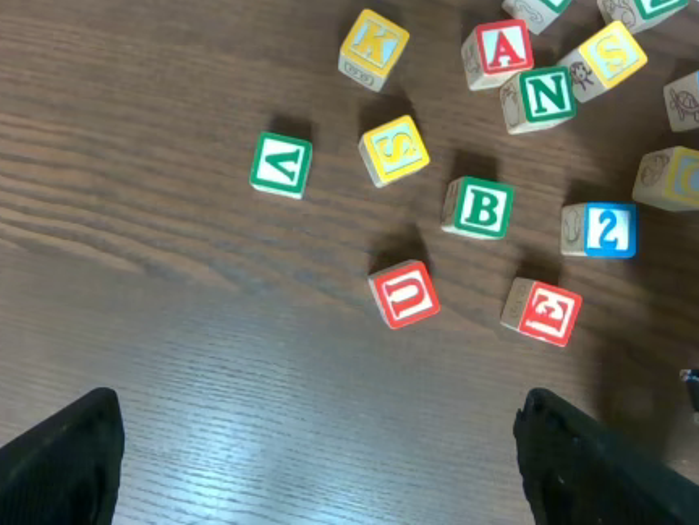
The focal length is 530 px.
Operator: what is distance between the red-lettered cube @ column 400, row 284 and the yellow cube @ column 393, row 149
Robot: 75 mm
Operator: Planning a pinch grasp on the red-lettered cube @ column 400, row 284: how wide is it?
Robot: 32 mm
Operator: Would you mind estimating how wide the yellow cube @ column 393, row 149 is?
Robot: 33 mm
